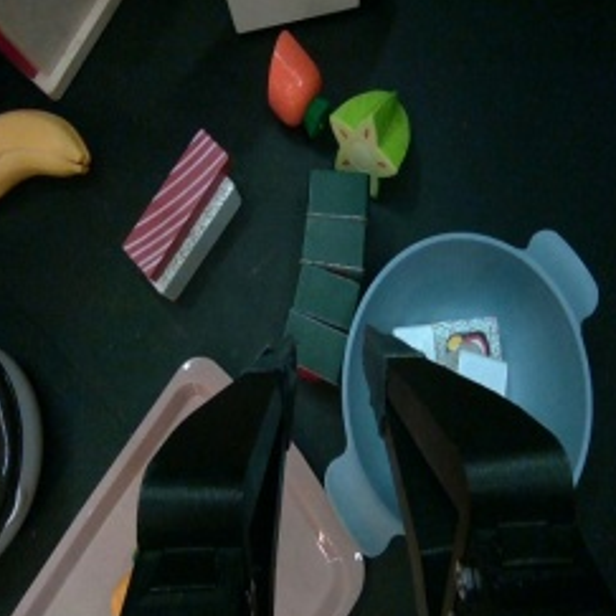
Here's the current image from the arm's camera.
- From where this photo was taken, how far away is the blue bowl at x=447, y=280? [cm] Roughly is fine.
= 22
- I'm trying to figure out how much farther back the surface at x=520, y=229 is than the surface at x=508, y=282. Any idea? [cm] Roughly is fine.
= 3
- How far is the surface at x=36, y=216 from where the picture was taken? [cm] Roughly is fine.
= 28
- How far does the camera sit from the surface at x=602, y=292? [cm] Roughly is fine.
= 23
